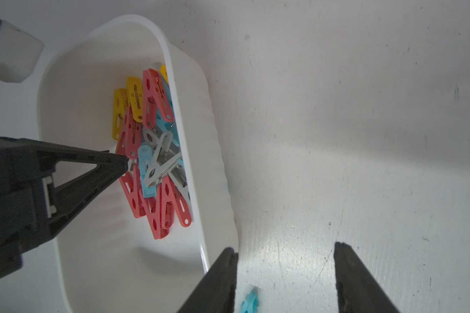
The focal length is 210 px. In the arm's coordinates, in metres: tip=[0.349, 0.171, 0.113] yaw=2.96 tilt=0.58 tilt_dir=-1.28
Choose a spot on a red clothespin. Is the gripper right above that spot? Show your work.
Red clothespin: pixel (156, 101)
Going straight down, the gripper lands at: (298, 196)
Offset right in the image ≈ -0.137 m
Offset up in the image ≈ 0.081 m
Image right, in the arm's axes = (cos(yaw), sin(yaw)) = (cos(2.96), sin(2.96)) = (-0.984, 0.181)
Image up, in the arm's axes = (-sin(yaw), cos(yaw)) = (-0.181, -0.984)
Move = offset right × image right + offset up × image up = -0.137 × (-0.984, 0.181) + 0.081 × (-0.181, -0.984) = (0.120, -0.105) m
New position = tip + move = (0.349, 0.171) + (0.120, -0.105) = (0.469, 0.066) m
Distance to move = √(0.120² + (-0.105)²) = 0.159 m
Lined up (within 0.02 m)? 0.159 ≥ 0.02, so no
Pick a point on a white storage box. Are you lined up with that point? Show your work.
White storage box: pixel (125, 272)
Going straight down, the gripper lands at: (298, 196)
Offset right in the image ≈ -0.177 m
Offset up in the image ≈ -0.082 m
Image right, in the arm's axes = (cos(yaw), sin(yaw)) = (cos(2.96), sin(2.96)) = (-0.984, 0.181)
Image up, in the arm's axes = (-sin(yaw), cos(yaw)) = (-0.181, -0.984)
Move = offset right × image right + offset up × image up = -0.177 × (-0.984, 0.181) + (-0.082) × (-0.181, -0.984) = (0.189, 0.049) m
New position = tip + move = (0.349, 0.171) + (0.189, 0.049) = (0.538, 0.220) m
Distance to move = √(0.189² + 0.049²) = 0.195 m
Lined up (within 0.02 m)? 0.195 ≥ 0.02, so no
